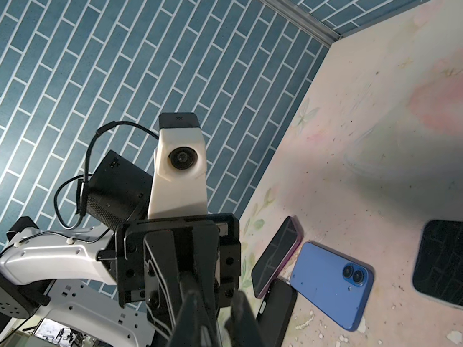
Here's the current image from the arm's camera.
Q: In the camera view, which side of the blue phone, right or left, faces toward the gripper?
A: left
Q: A stop to keep the blue phone from being shoved away by the gripper should go on which side of the blue phone, right or left, in the camera's view?
A: right
